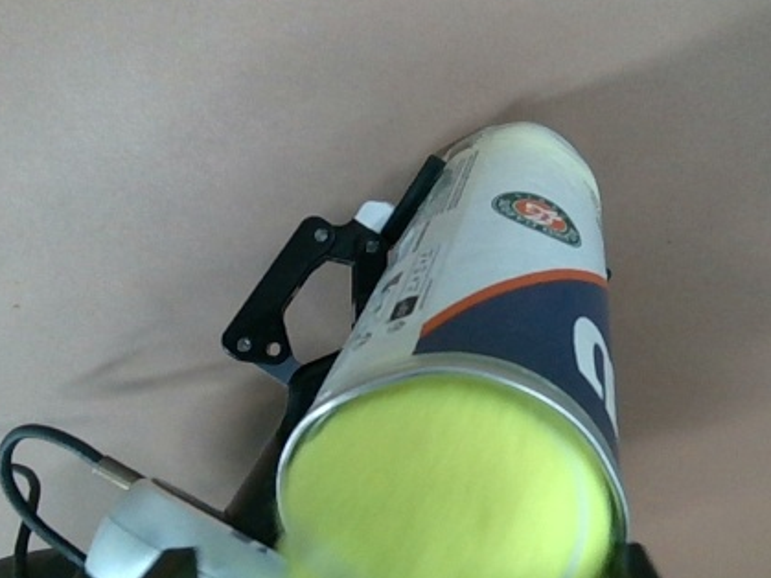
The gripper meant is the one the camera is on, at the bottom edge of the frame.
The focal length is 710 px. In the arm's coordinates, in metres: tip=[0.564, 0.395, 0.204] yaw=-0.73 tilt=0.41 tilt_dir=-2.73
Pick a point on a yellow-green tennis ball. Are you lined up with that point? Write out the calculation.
Yellow-green tennis ball: pixel (444, 503)
Spot straight below the gripper: (404, 558)
Offset right in the image: about 0.012 m
Offset up in the image: about 0.031 m
Image right, in the arm's axes = (cos(yaw), sin(yaw)) = (cos(-0.73), sin(-0.73)) = (0.745, -0.667)
Image up, in the arm's axes = (-sin(yaw), cos(yaw)) = (0.667, 0.745)
Move = offset right * image right + offset up * image up = 0.012 * (0.745, -0.667) + 0.031 * (0.667, 0.745) = (0.030, 0.015) m
New position = tip + move = (0.564, 0.395) + (0.030, 0.015) = (0.594, 0.410) m
Length of the move = sqrt(0.030^2 + 0.015^2) = 0.034 m
Lined up (within 0.02 m)? 0.034 >= 0.02, so no
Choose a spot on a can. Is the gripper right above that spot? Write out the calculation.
Can: pixel (490, 291)
Spot straight below the gripper: (404, 558)
Offset right in the image: about 0.015 m
Offset up in the image: about 0.054 m
Image right, in the arm's axes = (cos(yaw), sin(yaw)) = (cos(-0.73), sin(-0.73)) = (0.745, -0.667)
Image up, in the arm's axes = (-sin(yaw), cos(yaw)) = (0.667, 0.745)
Move = offset right * image right + offset up * image up = 0.015 * (0.745, -0.667) + 0.054 * (0.667, 0.745) = (0.047, 0.030) m
New position = tip + move = (0.564, 0.395) + (0.047, 0.030) = (0.611, 0.425) m
Length of the move = sqrt(0.047^2 + 0.030^2) = 0.056 m
Lined up (within 0.02 m)? 0.056 >= 0.02, so no
